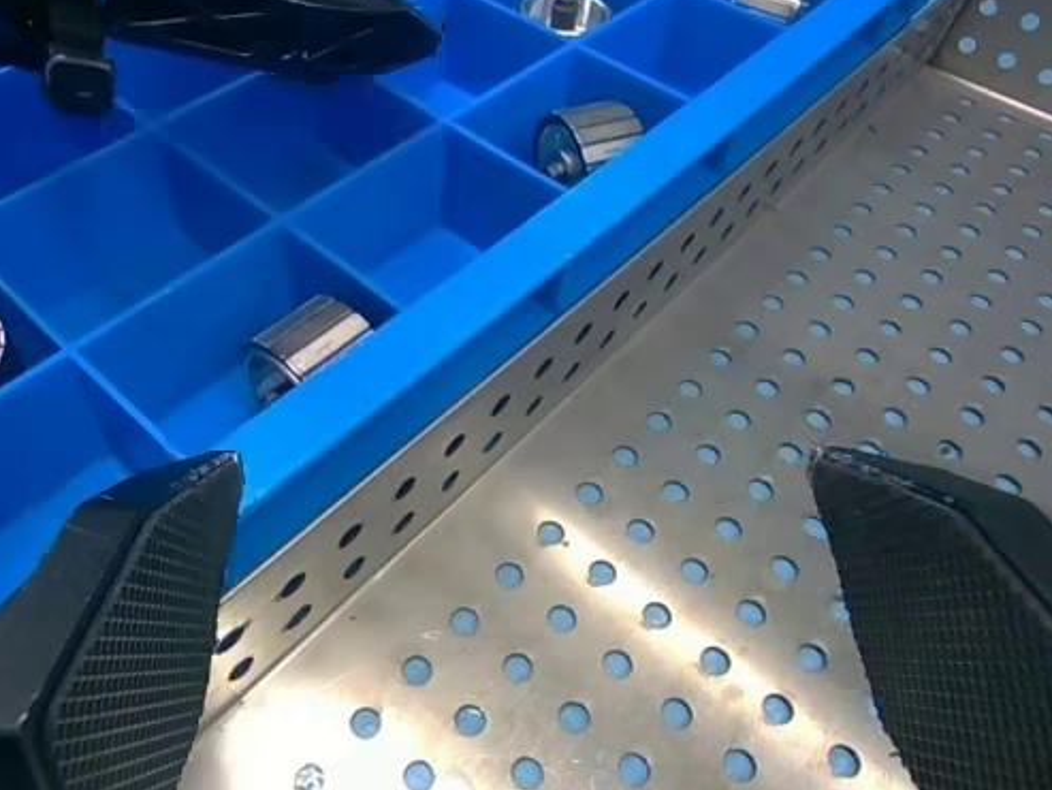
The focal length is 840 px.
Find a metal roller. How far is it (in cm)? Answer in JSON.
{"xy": [321, 329], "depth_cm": 18.9}
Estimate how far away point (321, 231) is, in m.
0.217
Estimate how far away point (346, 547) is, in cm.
17.3
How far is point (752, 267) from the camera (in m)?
0.268
